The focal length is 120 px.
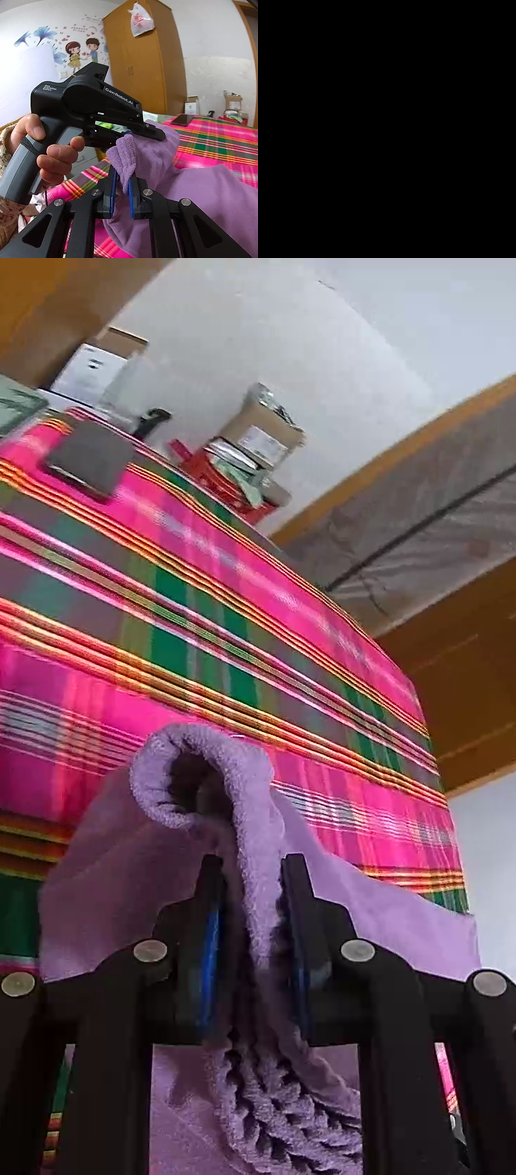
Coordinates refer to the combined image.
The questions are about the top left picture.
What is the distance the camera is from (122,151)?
11.4 centimetres

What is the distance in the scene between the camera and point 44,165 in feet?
0.273

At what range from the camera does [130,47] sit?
1159mm

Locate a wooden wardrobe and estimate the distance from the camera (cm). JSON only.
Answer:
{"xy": [143, 65], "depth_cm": 115.4}

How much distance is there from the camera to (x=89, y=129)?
124 mm

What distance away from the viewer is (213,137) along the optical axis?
38.6 cm

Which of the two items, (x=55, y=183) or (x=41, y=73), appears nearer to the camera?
(x=55, y=183)

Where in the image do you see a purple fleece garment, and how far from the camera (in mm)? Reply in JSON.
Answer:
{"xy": [213, 196], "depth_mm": 157}

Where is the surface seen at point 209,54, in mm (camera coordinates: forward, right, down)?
(1024, 967, -906)

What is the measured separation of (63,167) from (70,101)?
6.2cm

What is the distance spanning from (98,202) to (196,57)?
1.699 m

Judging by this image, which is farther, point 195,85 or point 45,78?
point 195,85

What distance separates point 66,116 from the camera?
0.109 metres

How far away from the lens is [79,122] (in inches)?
4.58

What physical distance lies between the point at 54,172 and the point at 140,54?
4.385ft

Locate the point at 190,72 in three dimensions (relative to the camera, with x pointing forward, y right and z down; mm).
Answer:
(1336, 798, -734)

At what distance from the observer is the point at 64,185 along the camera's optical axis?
0.265 meters

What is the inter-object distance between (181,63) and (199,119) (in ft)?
3.610

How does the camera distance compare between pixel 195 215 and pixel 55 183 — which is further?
pixel 55 183
